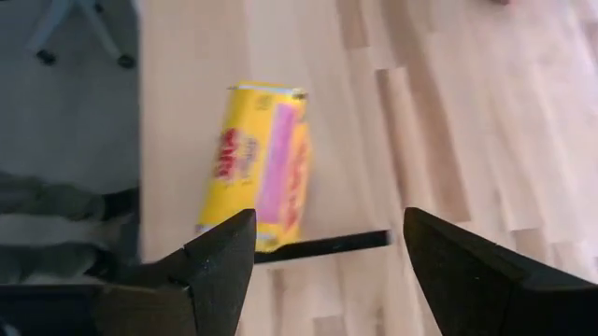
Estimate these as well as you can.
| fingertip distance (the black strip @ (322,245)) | 11 cm |
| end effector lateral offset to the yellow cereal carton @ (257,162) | 3 cm to the left |
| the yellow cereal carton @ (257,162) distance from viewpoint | 13 cm |
